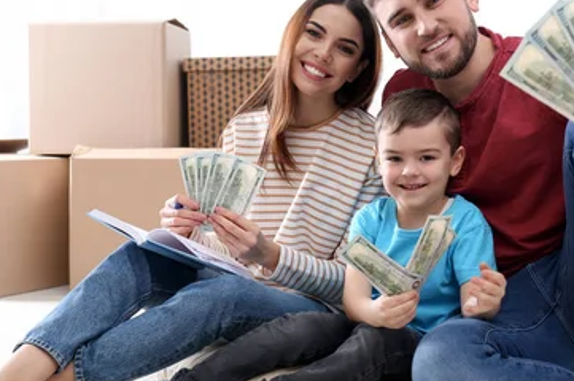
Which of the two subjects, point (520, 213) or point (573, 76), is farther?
point (520, 213)

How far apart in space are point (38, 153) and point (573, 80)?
2.41 meters

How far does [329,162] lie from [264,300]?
353 millimetres

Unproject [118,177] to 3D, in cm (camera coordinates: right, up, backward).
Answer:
(-54, 4, -305)

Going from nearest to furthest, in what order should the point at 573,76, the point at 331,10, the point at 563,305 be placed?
1. the point at 573,76
2. the point at 563,305
3. the point at 331,10

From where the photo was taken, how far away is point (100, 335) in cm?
159

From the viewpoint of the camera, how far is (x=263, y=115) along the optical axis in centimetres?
197

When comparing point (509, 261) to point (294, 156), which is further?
point (294, 156)

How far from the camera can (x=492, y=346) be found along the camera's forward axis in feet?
4.68

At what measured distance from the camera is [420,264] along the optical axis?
1458 mm

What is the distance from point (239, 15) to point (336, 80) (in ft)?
7.83

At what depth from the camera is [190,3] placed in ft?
13.7

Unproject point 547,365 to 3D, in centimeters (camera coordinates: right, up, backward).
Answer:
(39, -26, -140)

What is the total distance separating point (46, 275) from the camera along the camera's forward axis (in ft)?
10.9

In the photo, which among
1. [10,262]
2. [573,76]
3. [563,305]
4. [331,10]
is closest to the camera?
[573,76]

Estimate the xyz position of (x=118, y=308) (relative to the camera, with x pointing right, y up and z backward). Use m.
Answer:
(-0.29, -0.20, -1.62)

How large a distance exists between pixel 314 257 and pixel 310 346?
0.21 m

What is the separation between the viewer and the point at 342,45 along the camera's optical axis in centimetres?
187

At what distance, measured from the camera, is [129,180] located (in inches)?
120

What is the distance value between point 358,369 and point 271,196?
498 mm

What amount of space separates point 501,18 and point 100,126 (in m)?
1.91

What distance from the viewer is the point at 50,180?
3.28 metres
